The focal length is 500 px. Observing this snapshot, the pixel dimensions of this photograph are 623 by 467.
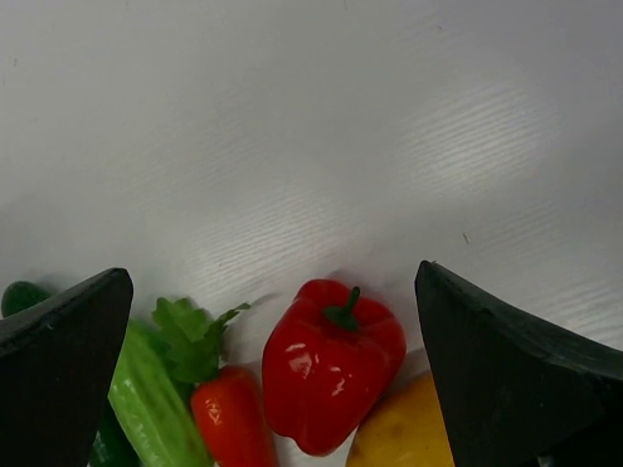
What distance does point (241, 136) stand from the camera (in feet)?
1.103

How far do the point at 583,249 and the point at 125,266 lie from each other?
30.3cm

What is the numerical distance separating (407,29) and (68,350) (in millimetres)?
275

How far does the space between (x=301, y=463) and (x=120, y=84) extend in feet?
0.975

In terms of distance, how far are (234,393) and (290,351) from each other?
72mm

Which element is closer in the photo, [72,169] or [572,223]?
[572,223]

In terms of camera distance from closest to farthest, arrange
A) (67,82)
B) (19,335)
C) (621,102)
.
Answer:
(19,335), (621,102), (67,82)

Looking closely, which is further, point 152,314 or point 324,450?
point 152,314

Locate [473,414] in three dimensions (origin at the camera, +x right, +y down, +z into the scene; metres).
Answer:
(0.034, 0.038, 0.107)

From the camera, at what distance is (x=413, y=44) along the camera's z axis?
30.6cm

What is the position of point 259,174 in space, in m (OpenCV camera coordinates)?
(-0.035, -0.040, 0.334)

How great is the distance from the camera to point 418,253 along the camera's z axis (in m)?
0.312

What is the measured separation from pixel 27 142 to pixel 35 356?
350mm

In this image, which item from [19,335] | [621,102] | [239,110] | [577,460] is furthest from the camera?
[239,110]

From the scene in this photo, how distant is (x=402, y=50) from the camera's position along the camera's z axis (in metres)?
0.308

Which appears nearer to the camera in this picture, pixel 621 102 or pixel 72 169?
pixel 621 102

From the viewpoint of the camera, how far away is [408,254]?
0.313m

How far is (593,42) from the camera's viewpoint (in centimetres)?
28.2

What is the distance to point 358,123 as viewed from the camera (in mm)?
317

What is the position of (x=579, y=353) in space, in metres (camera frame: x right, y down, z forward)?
(0.044, 0.019, 0.083)

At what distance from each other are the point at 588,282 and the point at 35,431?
0.288 m

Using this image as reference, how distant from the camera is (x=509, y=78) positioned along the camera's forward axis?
0.294m

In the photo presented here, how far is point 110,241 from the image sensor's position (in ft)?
1.201
